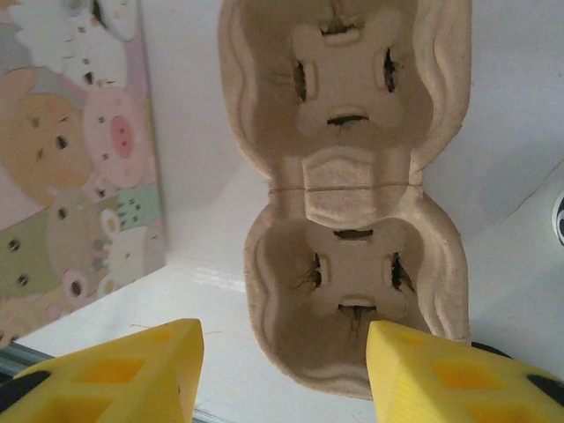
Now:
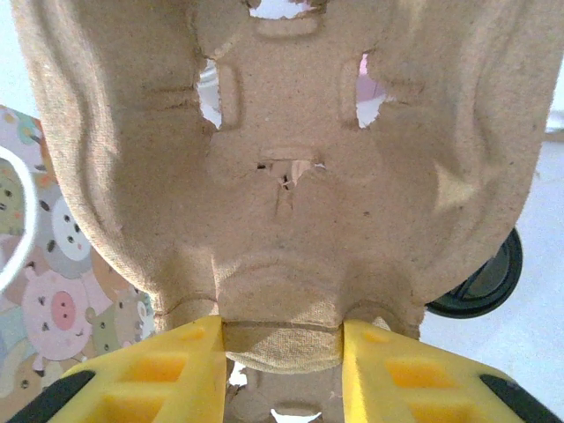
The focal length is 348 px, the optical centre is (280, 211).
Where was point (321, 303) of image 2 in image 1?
moved
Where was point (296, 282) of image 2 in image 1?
moved
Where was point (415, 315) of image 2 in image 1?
moved
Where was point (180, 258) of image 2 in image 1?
moved
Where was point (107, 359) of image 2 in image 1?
on the gripper
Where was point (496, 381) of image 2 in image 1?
on the gripper
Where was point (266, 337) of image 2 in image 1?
moved
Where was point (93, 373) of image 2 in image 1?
on the gripper
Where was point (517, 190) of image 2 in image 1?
moved
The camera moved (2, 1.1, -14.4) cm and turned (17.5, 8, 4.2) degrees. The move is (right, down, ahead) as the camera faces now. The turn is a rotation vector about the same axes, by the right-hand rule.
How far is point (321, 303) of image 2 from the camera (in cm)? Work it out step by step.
Same point in image 1: it moved, so can't triangulate
Estimated depth ≈ 8.5 cm
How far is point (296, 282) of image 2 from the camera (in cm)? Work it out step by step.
Same point in image 1: it moved, so can't triangulate
Estimated depth ≈ 8.5 cm
